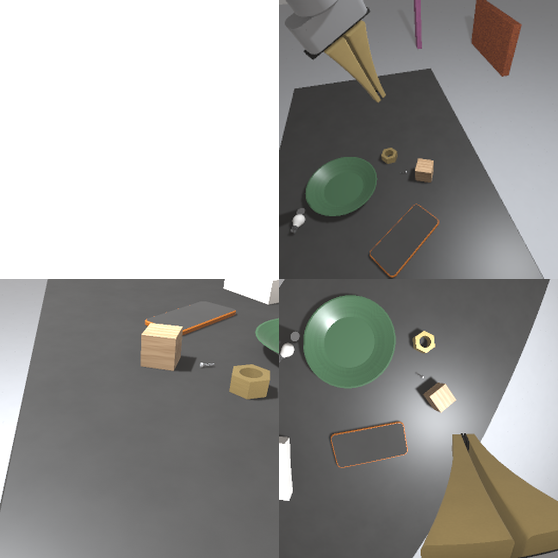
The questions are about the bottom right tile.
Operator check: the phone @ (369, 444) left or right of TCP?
left
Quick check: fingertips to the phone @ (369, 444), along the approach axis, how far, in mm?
roughly 243 millimetres
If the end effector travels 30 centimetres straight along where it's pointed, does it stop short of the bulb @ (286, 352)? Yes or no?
no
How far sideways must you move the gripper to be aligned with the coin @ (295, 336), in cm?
left by 27.9 centimetres
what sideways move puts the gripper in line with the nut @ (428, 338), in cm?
left by 2.9 centimetres
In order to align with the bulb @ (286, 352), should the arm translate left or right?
left
